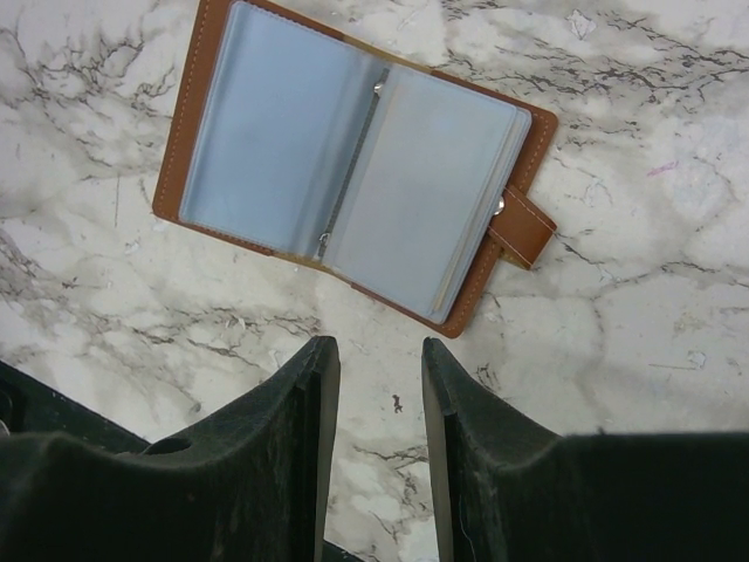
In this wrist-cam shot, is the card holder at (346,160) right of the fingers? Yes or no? no
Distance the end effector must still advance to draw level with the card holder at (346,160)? About 0.107 m, forward only.
